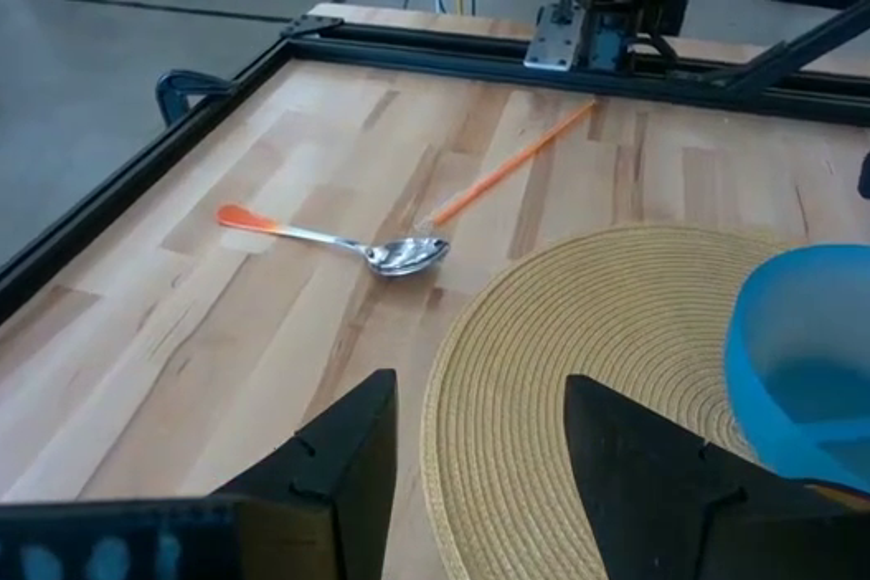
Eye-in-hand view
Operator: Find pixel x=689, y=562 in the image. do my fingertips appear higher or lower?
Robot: higher
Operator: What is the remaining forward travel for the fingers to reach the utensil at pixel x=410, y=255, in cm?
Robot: 26.8 cm
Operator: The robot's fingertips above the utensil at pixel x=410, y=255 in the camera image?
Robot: nope
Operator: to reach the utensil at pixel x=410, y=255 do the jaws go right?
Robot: nope
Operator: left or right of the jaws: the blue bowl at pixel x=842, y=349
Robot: right
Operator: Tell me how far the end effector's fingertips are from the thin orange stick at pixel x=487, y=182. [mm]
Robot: 375 mm
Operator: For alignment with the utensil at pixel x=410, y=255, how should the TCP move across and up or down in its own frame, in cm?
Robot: left 3.1 cm, then down 4.2 cm
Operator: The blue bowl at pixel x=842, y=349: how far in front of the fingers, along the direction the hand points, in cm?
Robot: 19.3 cm
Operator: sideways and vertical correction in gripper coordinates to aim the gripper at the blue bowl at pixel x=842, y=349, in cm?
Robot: right 23.1 cm, then down 7.9 cm
